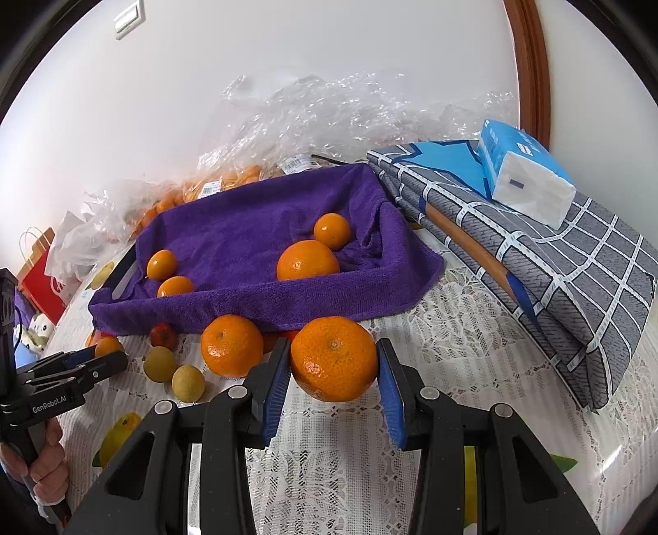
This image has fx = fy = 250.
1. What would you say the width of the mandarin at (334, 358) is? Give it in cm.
About 3.7 centimeters.
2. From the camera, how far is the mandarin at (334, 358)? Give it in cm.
About 9.9 centimeters.
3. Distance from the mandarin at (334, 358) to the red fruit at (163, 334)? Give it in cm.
About 15.2 centimeters.
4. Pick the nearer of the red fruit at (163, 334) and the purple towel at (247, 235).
The red fruit.
